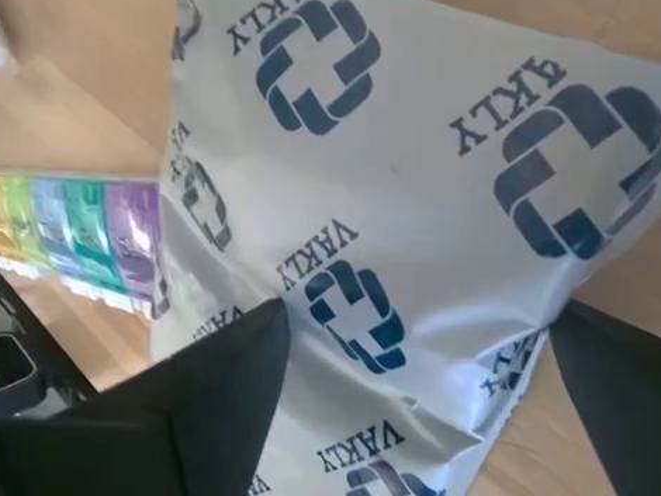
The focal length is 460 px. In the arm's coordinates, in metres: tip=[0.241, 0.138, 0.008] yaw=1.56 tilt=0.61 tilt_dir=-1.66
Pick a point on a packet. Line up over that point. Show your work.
Packet: at (402, 384)
Where the gripper would land: (432, 319)
Offset right in the picture ≈ 0.000 m
Offset up in the picture ≈ -0.010 m
Picture right, in the arm's axes = (cos(yaw), sin(yaw)) = (cos(1.56), sin(1.56)) = (0.011, 1.000)
Picture up, in the arm's axes = (-sin(yaw), cos(yaw)) = (-1.000, 0.011)
Move = offset right · picture right + offset up · picture up = 0.000 · (0.011, 1.000) + (-0.010) · (-1.000, 0.011) = (0.010, 0.000) m
New position = tip + move = (0.241, 0.138) + (0.010, 0.000) = (0.251, 0.138) m
Length of the move = √(0.010² + 0.000²) = 0.010 m
Lined up before the move (within 0.02 m)? 0.010 < 0.02, so yes
